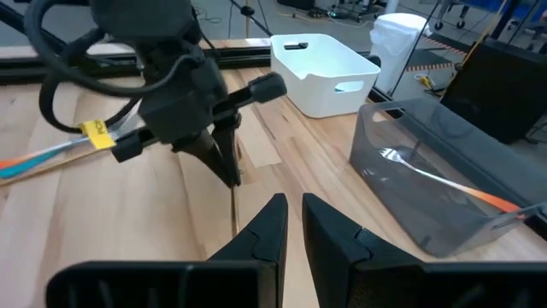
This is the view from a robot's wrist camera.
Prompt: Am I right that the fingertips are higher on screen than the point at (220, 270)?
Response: Yes.

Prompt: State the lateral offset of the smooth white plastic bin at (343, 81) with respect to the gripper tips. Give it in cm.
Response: Looks like 10.4 centimetres to the right.

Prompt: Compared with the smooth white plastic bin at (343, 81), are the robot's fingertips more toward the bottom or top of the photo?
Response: The robot's fingertips are nearer the bottom of the photo than the smooth white plastic bin at (343, 81).

